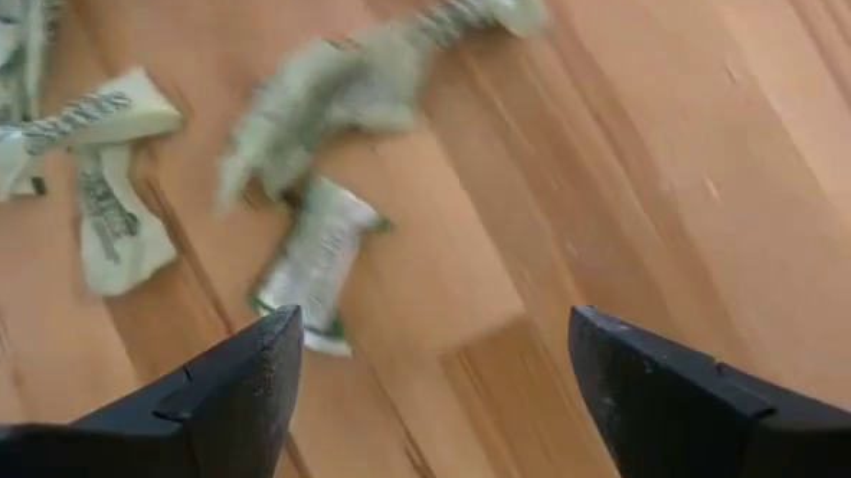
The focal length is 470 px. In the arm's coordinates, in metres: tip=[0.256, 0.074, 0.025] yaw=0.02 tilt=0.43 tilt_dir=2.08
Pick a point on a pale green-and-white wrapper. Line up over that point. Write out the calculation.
Pale green-and-white wrapper: pixel (123, 113)
Where the gripper would land: (457, 306)
Gap right in the picture ≈ -0.106 m
Gap up in the picture ≈ 0.062 m
Picture right, in the arm's axes = (cos(yaw), sin(yaw)) = (cos(0.02), sin(0.02)) = (1.000, 0.020)
Picture up, in the arm's axes = (-sin(yaw), cos(yaw)) = (-0.020, 1.000)
Move = gap right × picture right + gap up × picture up = -0.106 × (1.000, 0.020) + 0.062 × (-0.020, 1.000) = (-0.107, 0.060) m
New position = tip + move = (0.256, 0.074) + (-0.107, 0.060) = (0.149, 0.134) m
Length of the move = √((-0.107)² + 0.060²) = 0.123 m
Lined up already (within 0.02 m)? 0.123 ≥ 0.02, so no
